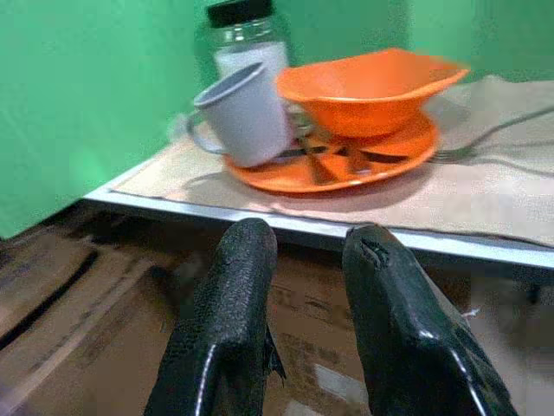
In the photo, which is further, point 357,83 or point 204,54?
point 204,54

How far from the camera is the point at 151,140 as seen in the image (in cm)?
47.1

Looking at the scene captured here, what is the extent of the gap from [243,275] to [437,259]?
0.208 meters

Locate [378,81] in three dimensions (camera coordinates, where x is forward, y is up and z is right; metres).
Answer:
(0.416, 0.153, 0.119)

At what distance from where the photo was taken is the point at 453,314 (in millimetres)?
62

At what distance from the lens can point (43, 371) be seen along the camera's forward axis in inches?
17.00

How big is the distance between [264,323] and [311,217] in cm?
22.8

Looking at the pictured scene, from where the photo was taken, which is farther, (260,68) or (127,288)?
(127,288)

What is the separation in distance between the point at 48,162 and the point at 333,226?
321 mm

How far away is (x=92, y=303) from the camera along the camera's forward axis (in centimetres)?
49.3

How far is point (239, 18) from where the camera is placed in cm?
44.6

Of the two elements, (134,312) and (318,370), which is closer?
(134,312)

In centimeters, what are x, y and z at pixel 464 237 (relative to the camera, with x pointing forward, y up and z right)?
(24.6, -1.9, 13.1)

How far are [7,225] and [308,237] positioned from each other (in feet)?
1.048

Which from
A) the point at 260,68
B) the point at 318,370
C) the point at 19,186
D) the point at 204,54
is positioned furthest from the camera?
the point at 318,370

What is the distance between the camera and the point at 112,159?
43.7 centimetres

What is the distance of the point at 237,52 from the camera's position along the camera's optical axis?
0.470 m

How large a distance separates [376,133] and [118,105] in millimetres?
311

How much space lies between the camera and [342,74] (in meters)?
0.425

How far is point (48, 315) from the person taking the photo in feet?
1.663

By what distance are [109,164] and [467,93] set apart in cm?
46.1

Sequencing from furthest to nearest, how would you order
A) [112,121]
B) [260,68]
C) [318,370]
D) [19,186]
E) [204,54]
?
[318,370] → [204,54] → [112,121] → [19,186] → [260,68]

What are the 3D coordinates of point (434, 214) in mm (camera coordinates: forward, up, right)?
(269, -3, 120)
